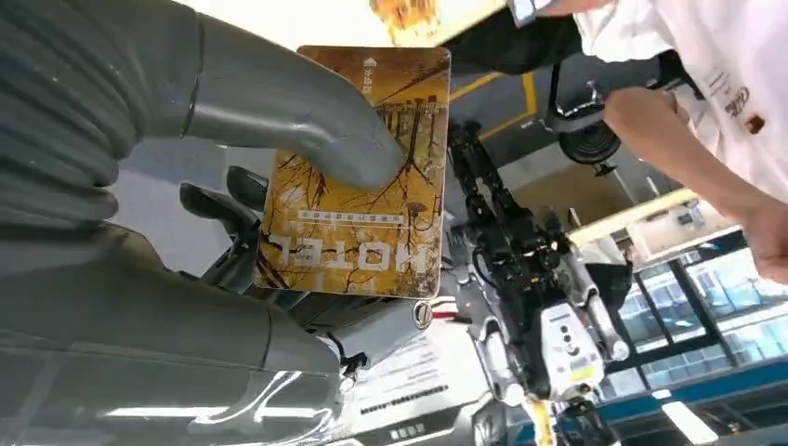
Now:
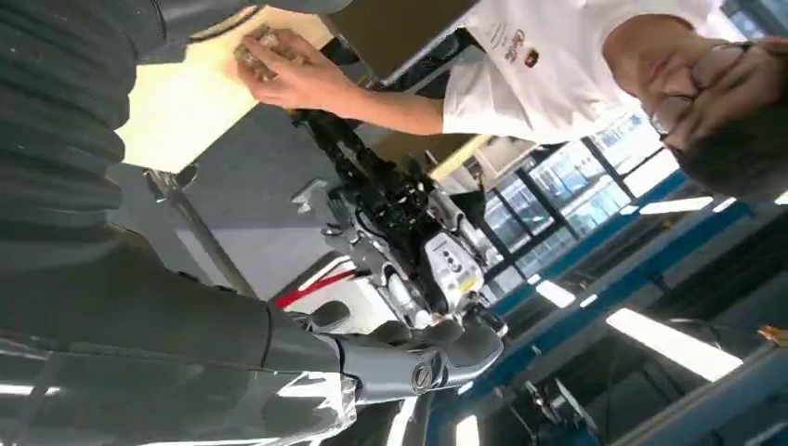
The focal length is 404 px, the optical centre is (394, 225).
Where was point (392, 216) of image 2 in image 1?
[513, 268]
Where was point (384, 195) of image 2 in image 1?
[509, 243]
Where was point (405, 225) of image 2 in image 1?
[525, 282]
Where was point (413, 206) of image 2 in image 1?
[540, 265]
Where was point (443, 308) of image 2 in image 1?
[543, 391]
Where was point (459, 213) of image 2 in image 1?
[592, 287]
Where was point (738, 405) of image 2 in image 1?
out of view
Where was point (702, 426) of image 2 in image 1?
out of view
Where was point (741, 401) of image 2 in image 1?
out of view
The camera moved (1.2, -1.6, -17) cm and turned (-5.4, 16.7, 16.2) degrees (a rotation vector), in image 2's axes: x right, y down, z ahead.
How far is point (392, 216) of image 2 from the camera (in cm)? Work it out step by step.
Match in image 1: (513, 268)
Lens distortion: small
Without the rotation = (513, 268) rotated by (5.4, -16.7, -16.2) degrees = (395, 212)
Shift in y = 212 - 216 = -4 px, too small to triangulate
Depth by eye ≈ 215.1 cm
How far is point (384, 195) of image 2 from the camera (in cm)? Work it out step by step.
Match in image 1: (509, 243)
Lens distortion: small
Without the rotation = (509, 243) rotated by (5.4, -16.7, -16.2) degrees = (385, 190)
Shift in y = 190 - 195 = -5 px, too small to triangulate
Depth by eye ≈ 218.7 cm
